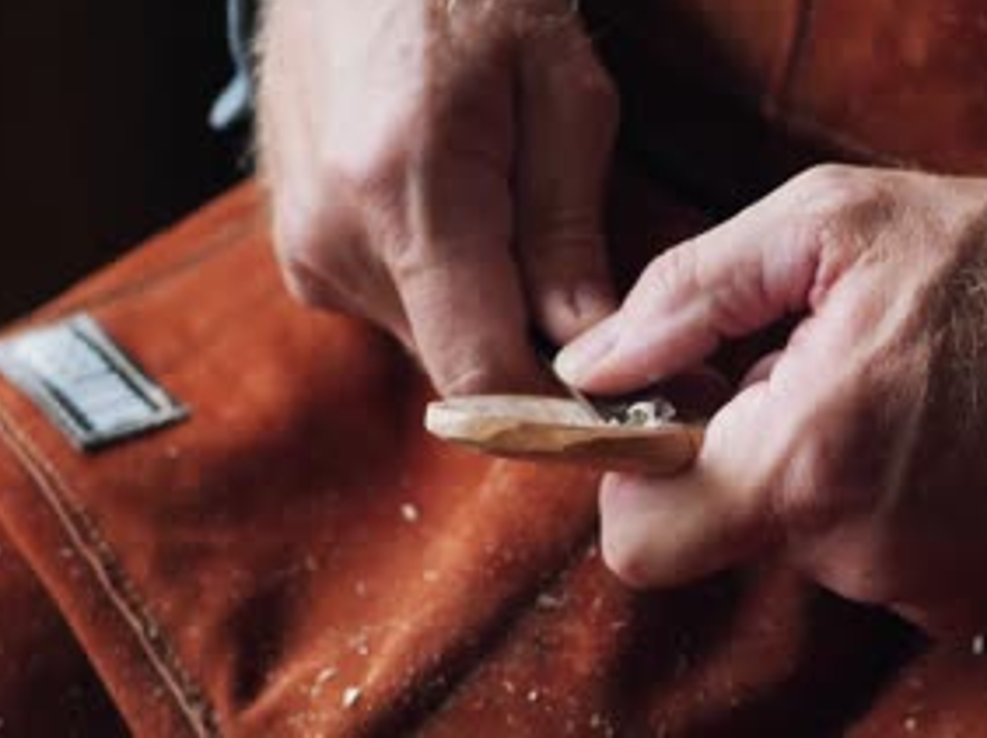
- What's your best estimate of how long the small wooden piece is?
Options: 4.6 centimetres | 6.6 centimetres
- 6.6 centimetres
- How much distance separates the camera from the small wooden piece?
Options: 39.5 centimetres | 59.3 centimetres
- 59.3 centimetres
